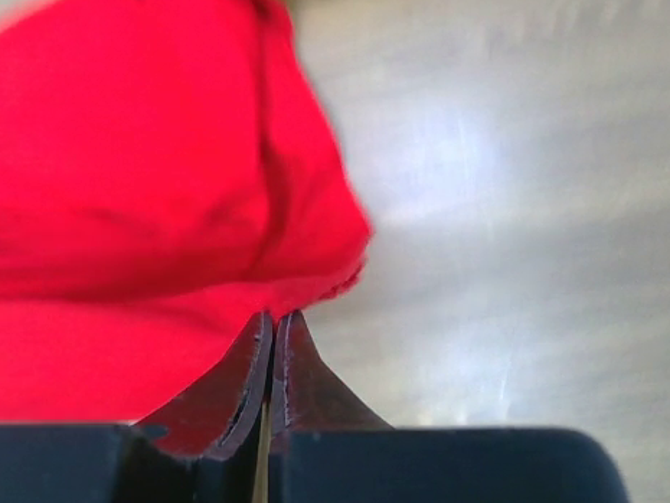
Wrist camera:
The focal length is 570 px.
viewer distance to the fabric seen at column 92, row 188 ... 13 inches
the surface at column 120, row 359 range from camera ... 12 inches
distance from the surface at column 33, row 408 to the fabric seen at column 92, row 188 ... 5 inches
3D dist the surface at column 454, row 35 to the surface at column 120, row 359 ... 10 inches
